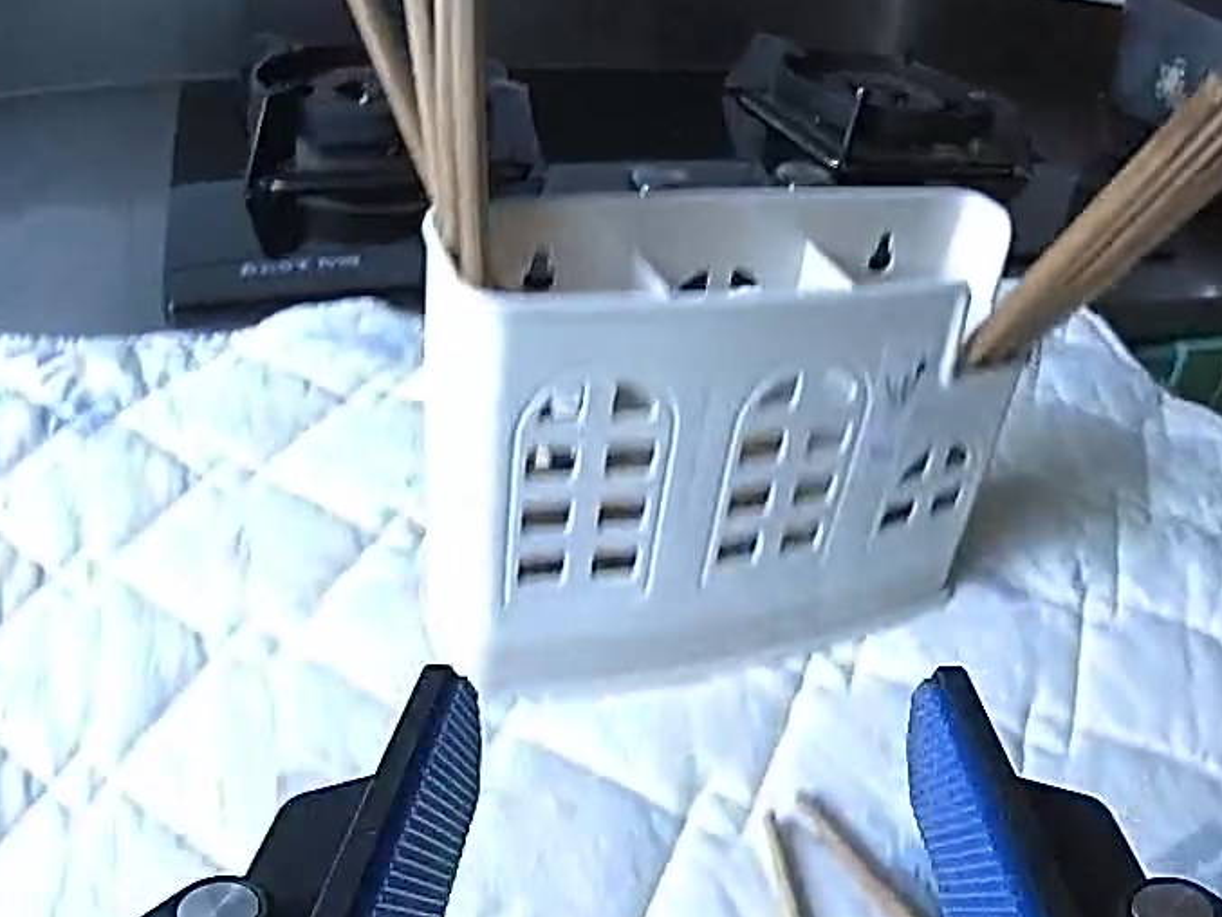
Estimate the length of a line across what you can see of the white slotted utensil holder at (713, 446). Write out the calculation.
Actual span ≈ 15.5 cm
Opposite edges: (713, 192), (728, 663)
Span in the image = √((728 − 713)² + (663 − 192)²) = 471 px
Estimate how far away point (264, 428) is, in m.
0.446
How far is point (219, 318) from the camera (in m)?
0.565
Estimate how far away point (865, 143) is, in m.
0.880
